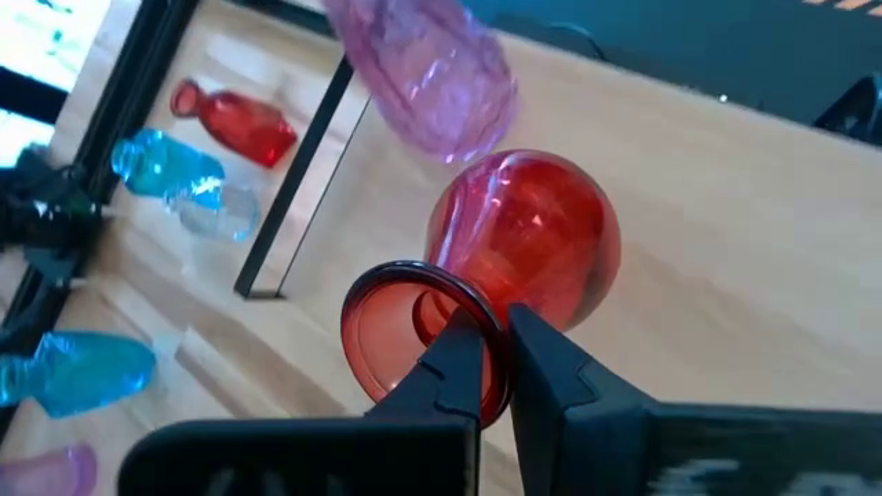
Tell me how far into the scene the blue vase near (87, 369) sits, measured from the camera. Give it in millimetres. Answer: The blue vase near (87, 369) has a depth from the camera of 458 mm.
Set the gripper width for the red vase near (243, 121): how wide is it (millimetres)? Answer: The true width of the red vase near (243, 121) is 53 mm.
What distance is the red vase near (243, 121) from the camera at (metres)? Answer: From where the picture was taken, the red vase near (243, 121) is about 0.440 m away.
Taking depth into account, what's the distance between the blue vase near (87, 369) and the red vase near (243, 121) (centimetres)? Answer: The vector from the blue vase near (87, 369) to the red vase near (243, 121) has a length of 30.4 cm.
